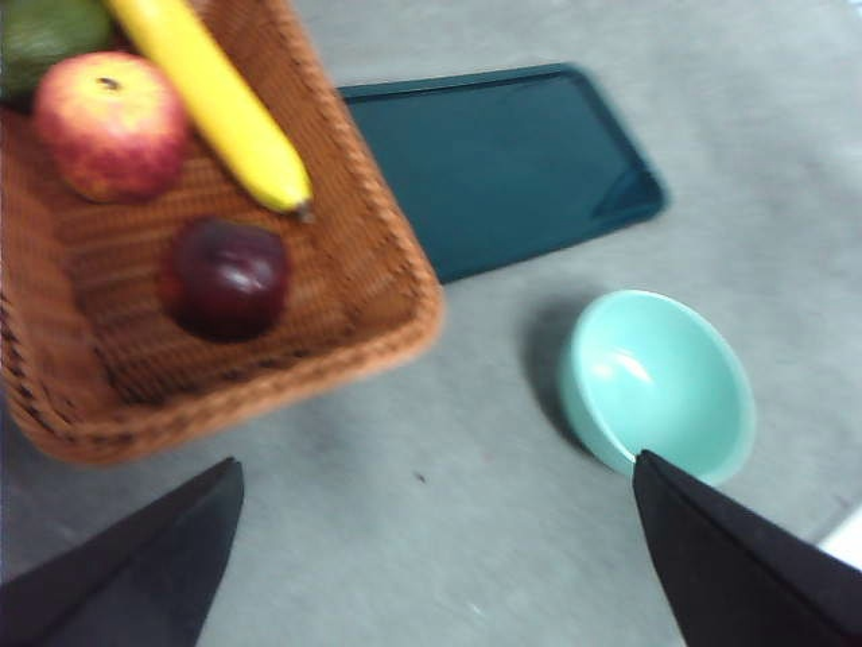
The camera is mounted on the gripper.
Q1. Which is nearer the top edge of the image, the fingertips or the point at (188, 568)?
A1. the fingertips

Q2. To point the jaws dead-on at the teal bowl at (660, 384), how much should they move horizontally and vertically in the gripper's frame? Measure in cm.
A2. right: 15.2 cm and down: 11.8 cm

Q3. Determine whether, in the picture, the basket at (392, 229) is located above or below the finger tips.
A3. above

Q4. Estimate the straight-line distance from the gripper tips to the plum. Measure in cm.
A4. 19.0 cm

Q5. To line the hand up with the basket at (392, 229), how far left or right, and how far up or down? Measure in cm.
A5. left: 2.8 cm and up: 0.3 cm

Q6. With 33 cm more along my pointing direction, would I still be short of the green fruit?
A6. no

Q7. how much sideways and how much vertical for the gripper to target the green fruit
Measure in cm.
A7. left: 20.0 cm and up: 10.1 cm

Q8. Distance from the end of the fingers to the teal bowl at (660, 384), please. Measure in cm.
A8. 34.1 cm

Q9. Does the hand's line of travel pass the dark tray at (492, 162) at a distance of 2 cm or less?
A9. no

